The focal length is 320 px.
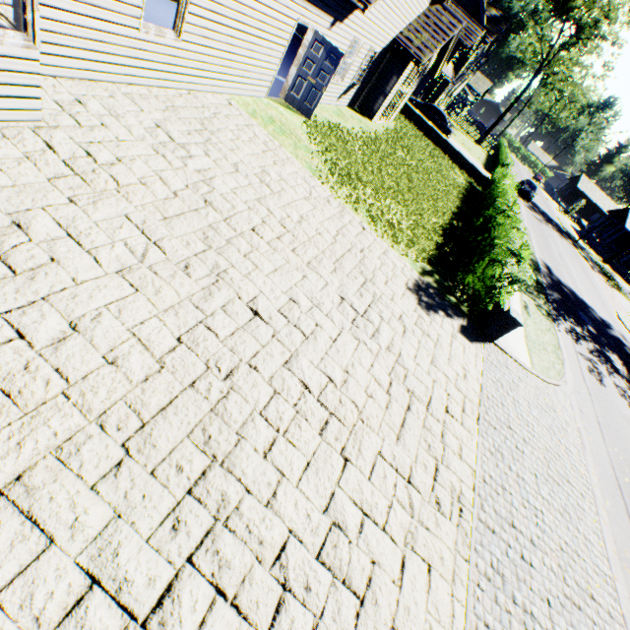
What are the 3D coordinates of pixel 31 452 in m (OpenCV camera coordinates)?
(-2.36, 1.14, 2.62)

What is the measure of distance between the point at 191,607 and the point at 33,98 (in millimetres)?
6462

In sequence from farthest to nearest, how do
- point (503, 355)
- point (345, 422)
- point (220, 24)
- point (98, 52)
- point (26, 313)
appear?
point (503, 355) → point (220, 24) → point (98, 52) → point (345, 422) → point (26, 313)

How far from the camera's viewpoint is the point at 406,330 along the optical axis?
6801mm

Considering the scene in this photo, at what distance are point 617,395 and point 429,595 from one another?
13.4 m

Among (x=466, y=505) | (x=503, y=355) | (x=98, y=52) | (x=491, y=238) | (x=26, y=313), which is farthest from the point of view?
(x=491, y=238)

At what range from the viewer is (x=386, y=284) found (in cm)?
749

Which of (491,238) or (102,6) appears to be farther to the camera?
(491,238)

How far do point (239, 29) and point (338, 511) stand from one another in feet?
33.7

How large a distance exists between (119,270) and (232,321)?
5.08ft

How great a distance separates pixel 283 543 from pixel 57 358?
293 centimetres

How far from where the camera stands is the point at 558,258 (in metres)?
24.5

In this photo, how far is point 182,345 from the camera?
12.7 feet

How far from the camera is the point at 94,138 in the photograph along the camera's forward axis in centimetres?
513

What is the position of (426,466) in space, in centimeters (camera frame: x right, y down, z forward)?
(172, 233, 486)

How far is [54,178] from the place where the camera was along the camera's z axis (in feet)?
14.0

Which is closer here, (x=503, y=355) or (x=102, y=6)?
(x=102, y=6)

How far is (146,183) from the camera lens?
5.16 metres

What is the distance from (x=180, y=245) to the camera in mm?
4789

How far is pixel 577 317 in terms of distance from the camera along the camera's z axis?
639 inches

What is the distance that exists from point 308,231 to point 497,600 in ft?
22.3

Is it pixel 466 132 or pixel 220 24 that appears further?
pixel 466 132

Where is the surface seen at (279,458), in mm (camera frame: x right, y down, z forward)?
(-423, 1686, 3707)
